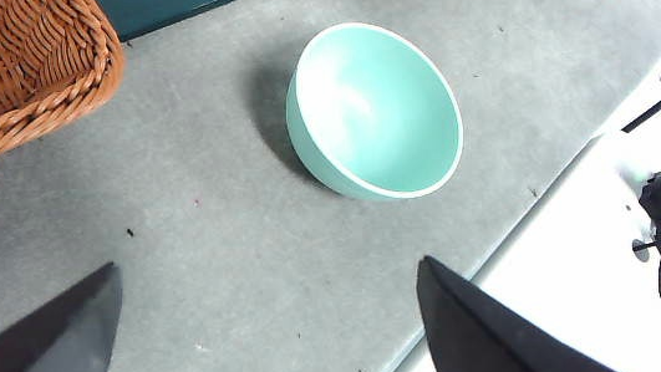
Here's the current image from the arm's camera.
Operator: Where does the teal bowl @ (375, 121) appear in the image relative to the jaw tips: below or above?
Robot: above
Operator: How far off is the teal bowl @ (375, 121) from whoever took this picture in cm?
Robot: 41.8 centimeters
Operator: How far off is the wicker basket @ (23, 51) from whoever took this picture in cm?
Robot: 31.0 centimeters
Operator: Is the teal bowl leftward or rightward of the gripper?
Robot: right
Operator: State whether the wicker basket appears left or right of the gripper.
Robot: left
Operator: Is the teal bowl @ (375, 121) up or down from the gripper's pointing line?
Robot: down
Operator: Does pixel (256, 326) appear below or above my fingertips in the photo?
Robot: below
